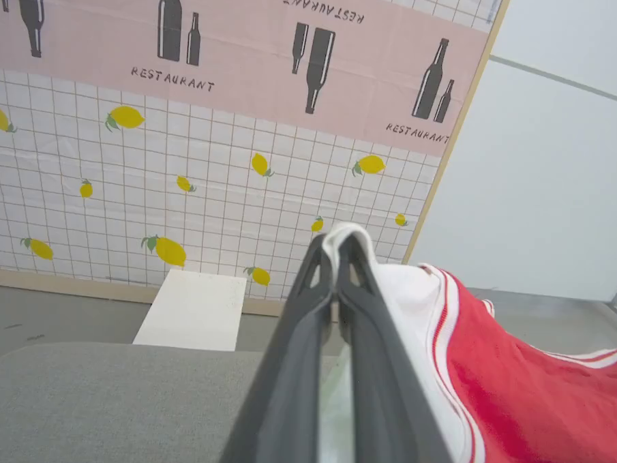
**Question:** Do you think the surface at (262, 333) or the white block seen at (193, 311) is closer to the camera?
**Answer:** the white block seen at (193, 311)

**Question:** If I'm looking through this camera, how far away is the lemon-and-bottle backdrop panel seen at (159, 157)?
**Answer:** 31.9 inches

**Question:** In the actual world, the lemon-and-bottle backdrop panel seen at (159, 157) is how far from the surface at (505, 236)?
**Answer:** 48.1 inches

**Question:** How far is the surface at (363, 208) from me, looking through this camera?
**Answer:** 36.4 inches

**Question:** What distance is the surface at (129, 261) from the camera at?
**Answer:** 37.5 inches

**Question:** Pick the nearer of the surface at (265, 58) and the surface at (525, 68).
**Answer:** the surface at (265, 58)

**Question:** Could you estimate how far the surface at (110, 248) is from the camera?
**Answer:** 36.5 inches

